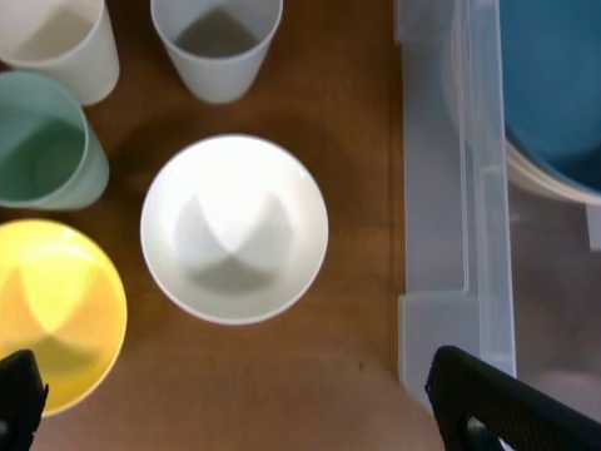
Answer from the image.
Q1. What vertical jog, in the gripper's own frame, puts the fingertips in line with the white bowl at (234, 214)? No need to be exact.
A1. The gripper's vertical error to the white bowl at (234, 214), expressed in its own frame, is 5 cm down.

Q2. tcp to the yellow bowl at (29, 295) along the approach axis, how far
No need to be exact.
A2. 17 cm more.

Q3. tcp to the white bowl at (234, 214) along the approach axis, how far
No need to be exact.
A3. 21 cm more.

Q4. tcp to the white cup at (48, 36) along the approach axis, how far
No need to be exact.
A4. 25 cm more.

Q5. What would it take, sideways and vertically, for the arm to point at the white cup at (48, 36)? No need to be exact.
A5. Jog 14 cm to the left and 7 cm up.

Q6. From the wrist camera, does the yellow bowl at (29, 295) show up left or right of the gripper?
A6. The answer is left.

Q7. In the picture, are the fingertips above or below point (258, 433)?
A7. In the picture, the fingertips are above point (258, 433).

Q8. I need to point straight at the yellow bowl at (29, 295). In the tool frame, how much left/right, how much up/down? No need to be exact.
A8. The in-plane displacement from the gripper axis to the yellow bowl at (29, 295) amounts to 15 cm to the left and 10 cm down.

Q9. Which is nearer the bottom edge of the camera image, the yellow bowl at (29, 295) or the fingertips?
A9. The fingertips are closer to the bottom edge than the yellow bowl at (29, 295).

